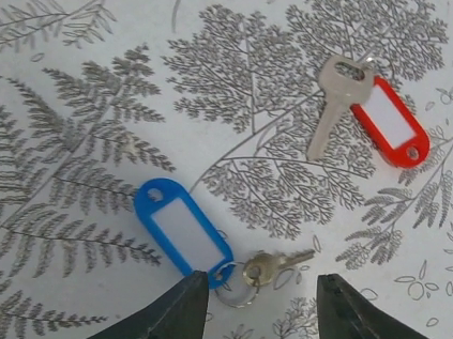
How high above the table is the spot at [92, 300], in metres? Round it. It's 0.00 m up.
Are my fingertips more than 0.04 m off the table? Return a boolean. False.
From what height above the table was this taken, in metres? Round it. It's 0.17 m up.
